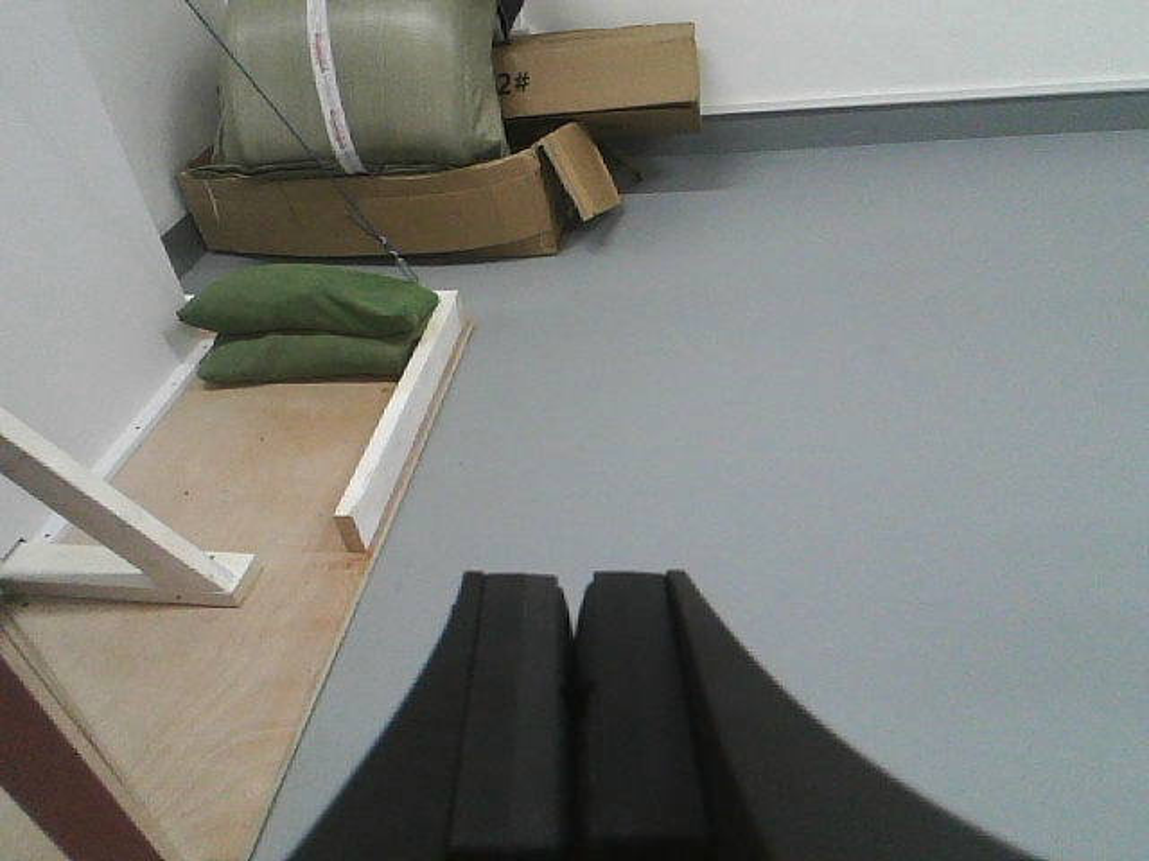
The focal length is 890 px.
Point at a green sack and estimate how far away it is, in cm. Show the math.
Position in the image: (273, 296)
Opposite edges: (193, 298), (437, 301)
Size in the image = √((437 - 193)² + (301 - 298)²) = 244 px
Real size ≈ 47.0 cm
Distance = focal length × real size / size in the image = 890 × 47.0 / 244 = 171.4 cm
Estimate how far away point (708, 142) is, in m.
2.492
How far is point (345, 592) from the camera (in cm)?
131.4
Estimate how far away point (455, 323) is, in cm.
182.0
